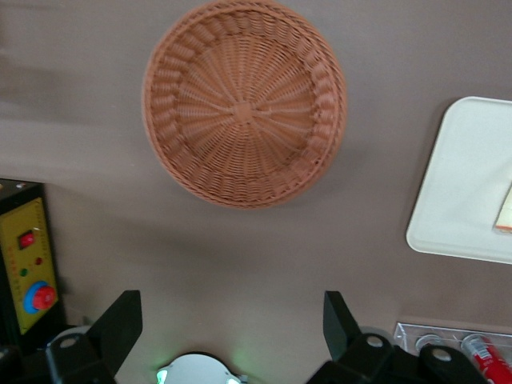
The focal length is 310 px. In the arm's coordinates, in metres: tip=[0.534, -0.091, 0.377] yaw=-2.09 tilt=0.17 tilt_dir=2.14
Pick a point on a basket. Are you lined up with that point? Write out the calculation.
Basket: pixel (244, 104)
Where the gripper would land: (267, 157)
Offset right in the image ≈ -0.035 m
Offset up in the image ≈ 0.085 m
Image right, in the arm's axes = (cos(yaw), sin(yaw)) = (cos(-2.09), sin(-2.09)) = (-0.496, -0.868)
Image up, in the arm's axes = (-sin(yaw), cos(yaw)) = (0.868, -0.496)
Move = offset right × image right + offset up × image up = -0.035 × (-0.496, -0.868) + 0.085 × (0.868, -0.496) = (0.091, -0.012) m
Goal = tip + move = (0.534, -0.091) + (0.091, -0.012) = (0.625, -0.103) m
Length of the move = √(0.091² + (-0.012)²) = 0.092 m
Lined up (within 0.02 m)? 0.092 ≥ 0.02, so no
